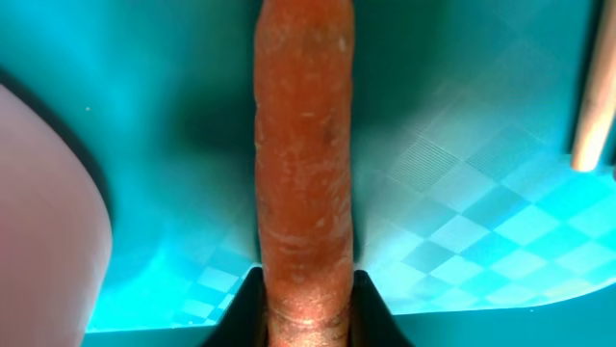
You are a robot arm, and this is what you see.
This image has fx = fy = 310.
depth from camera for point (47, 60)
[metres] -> 0.065 metres
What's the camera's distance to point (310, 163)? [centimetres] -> 5.9 centimetres
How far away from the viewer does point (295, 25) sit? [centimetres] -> 5.0 centimetres
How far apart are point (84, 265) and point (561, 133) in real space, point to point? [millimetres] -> 111 millimetres
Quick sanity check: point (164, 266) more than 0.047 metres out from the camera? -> yes
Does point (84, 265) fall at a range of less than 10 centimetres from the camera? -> yes
